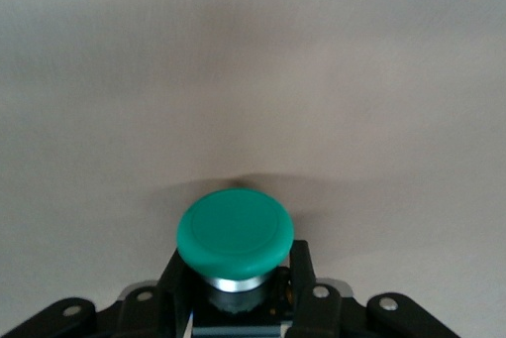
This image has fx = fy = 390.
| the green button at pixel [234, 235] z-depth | 136 mm |
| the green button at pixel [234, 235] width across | 42 mm |
